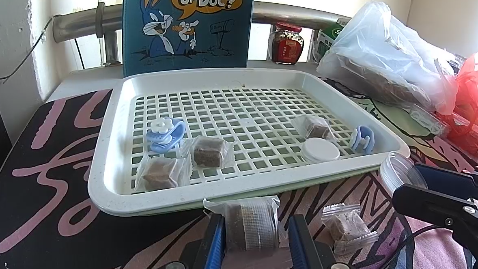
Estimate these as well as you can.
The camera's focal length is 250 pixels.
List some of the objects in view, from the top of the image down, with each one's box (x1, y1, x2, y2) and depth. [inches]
1. white plastic bag: [317, 2, 457, 115], 18.4 in
2. red glass jar: [270, 23, 304, 65], 21.9 in
3. white plastic basket tray: [88, 69, 409, 216], 12.7 in
4. blue plastic clip: [146, 118, 186, 154], 8.5 in
5. blue plastic clip: [350, 125, 375, 155], 10.6 in
6. white round lid: [301, 138, 340, 163], 9.5 in

